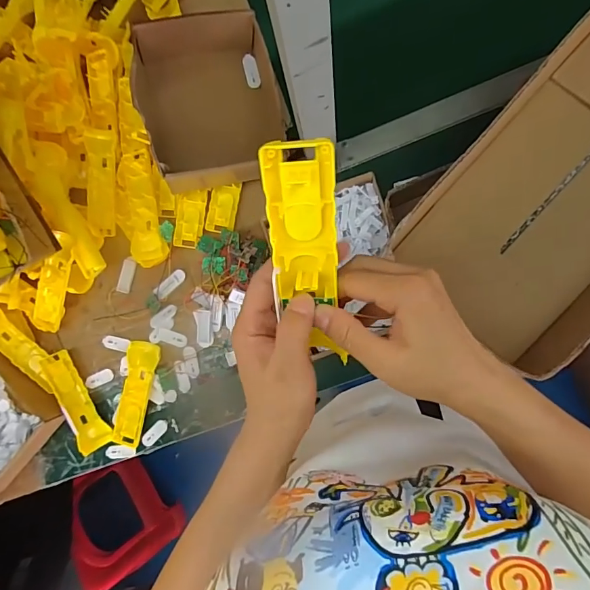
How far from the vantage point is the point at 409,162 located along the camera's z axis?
0.628 m

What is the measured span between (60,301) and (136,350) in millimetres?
135

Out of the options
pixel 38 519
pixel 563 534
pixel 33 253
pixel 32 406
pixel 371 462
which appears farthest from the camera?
pixel 38 519

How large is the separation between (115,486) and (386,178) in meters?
1.064

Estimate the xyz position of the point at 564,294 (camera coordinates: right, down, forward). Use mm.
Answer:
(321, -1, 511)

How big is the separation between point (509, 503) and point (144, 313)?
564 millimetres

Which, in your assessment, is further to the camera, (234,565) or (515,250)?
(515,250)

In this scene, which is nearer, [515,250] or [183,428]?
[515,250]

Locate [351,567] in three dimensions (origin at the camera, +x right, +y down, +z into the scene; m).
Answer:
(0.027, 0.130, 0.199)

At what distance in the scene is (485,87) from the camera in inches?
23.17

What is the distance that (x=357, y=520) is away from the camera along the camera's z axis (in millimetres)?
220

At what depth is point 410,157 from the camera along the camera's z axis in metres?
0.627

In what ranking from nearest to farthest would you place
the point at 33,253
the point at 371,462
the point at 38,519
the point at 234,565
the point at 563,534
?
the point at 563,534, the point at 234,565, the point at 371,462, the point at 33,253, the point at 38,519

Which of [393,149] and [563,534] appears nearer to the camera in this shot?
[563,534]

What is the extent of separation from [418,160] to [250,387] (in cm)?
47.3

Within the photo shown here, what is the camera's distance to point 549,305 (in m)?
0.514

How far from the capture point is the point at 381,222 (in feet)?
1.877

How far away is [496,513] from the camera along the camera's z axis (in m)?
0.207

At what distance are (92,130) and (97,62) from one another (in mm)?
108

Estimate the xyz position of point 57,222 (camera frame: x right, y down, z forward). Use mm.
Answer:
(-349, -106, 603)

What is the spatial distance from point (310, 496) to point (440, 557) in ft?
0.271

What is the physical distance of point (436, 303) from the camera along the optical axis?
27.0cm

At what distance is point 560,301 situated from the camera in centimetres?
51.1
